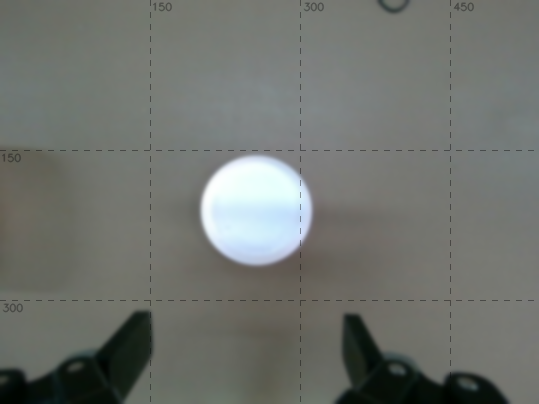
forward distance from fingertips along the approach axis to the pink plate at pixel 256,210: 392 millimetres
